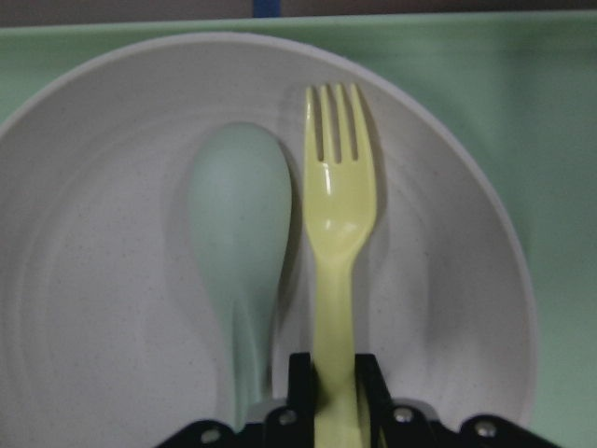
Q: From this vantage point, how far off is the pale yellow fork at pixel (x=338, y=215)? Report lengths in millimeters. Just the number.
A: 153
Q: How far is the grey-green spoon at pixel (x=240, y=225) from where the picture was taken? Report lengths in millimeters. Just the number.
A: 149
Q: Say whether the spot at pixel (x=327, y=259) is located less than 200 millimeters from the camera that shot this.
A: Yes
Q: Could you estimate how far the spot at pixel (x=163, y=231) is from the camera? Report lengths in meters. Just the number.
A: 0.162
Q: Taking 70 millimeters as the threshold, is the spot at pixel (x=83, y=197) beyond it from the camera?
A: Yes
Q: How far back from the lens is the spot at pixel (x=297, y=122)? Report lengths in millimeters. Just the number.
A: 154
